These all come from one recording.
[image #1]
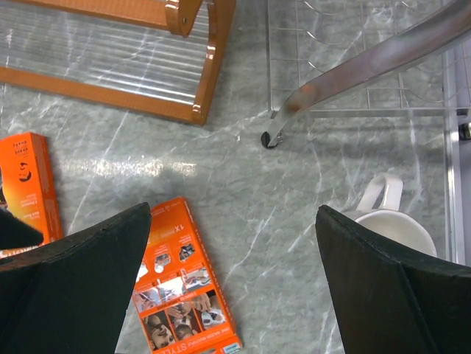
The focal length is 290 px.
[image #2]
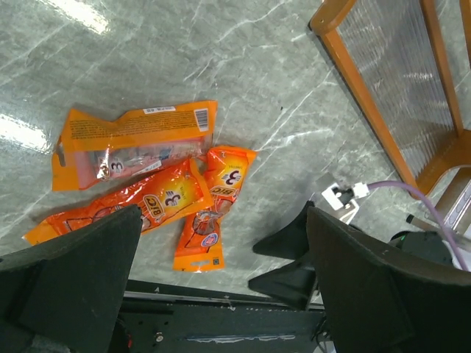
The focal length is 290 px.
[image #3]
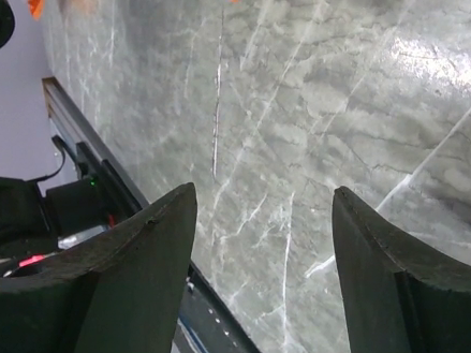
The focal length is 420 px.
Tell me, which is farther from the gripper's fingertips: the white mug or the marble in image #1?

The marble

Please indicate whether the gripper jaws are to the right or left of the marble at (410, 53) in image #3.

Left

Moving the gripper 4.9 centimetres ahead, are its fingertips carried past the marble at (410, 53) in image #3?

Yes

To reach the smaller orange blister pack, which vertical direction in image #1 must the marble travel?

Down

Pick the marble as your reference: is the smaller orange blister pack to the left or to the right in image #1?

Left

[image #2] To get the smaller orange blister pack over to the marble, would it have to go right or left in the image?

Left

